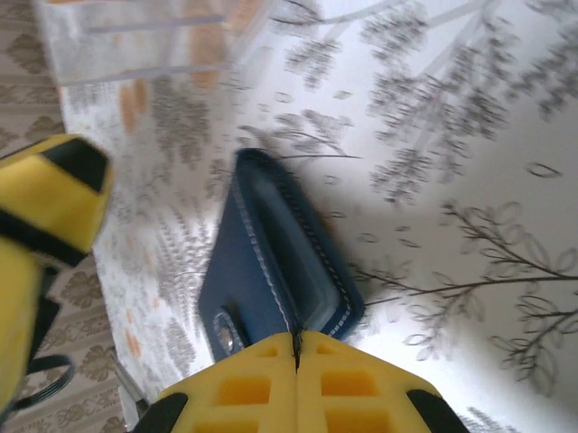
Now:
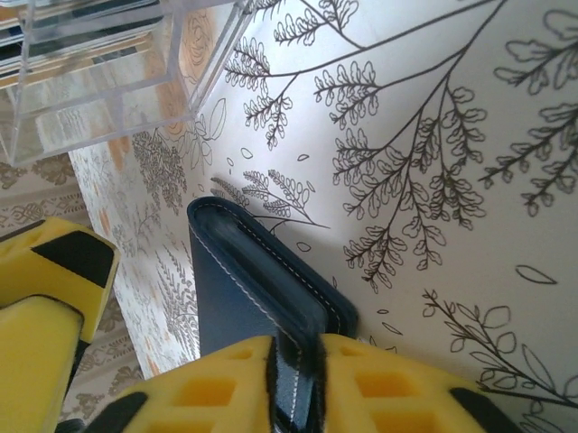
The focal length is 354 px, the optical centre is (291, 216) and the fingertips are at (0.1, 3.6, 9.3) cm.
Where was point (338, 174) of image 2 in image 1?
[373, 106]
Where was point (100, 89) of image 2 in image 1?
[159, 17]
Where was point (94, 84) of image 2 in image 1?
[154, 10]
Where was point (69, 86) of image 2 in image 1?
[132, 7]
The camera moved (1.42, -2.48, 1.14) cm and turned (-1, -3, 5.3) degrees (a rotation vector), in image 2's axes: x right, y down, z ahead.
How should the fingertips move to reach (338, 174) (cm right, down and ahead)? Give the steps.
Same point in image 1: (373, 106)
Lens distortion: small
Without the rotation = (373, 106) rotated by (1, 3, -5.3) degrees = (382, 90)
Parallax in y = 90 - 174 = -84 px
Pixels from centre = 90 - 216 = -126 px
Depth = (focal length * move down - pixels from centre * move ahead) / parallax = (354 * (-2.48) - (-126) * 1.14) / (-84) = (-877.92 - (-143.64)) / (-84) = -734.28 / (-84) = 8.7 cm
Right of the camera = (x - centre x) * depth / focal length = (338 - 291) * 8.7 / 354 = 1.2 cm
Down from the camera = (y - centre y) * depth / focal length = (174 - 216) * 8.7 / 354 = -1.0 cm
Offset = (right, down, depth) - fingertips = (1.2, -1.0, 8.7) - (0.1, 3.6, 9.3) = (1.1, -4.6, -0.6) cm
Would closing now pinch that exact spot? no
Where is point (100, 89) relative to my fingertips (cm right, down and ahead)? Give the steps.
Same point in image 1: (159, 17)
Lens distortion: small
Without the rotation = (159, 17) rotated by (1, 3, -5.3) degrees = (161, 25)
Parallax in y = 25 - 89 = -64 px
Pixels from centre = 25 - 216 = -191 px
Depth = (focal length * move down - pixels from centre * move ahead) / parallax = (354 * (-2.48) - (-191) * 1.14) / (-64) = (-877.92 - (-217.74)) / (-64) = -660.18 / (-64) = 10.3 cm
Right of the camera = (x - centre x) * depth / focal length = (100 - 291) * 10.3 / 354 = -5.6 cm
Down from the camera = (y - centre y) * depth / focal length = (89 - 216) * 10.3 / 354 = -3.7 cm
Offset = (right, down, depth) - fingertips = (-5.6, -3.7, 10.3) - (0.1, 3.6, 9.3) = (-5.7, -7.3, 1.0) cm
Would closing now pinch that exact spot? no
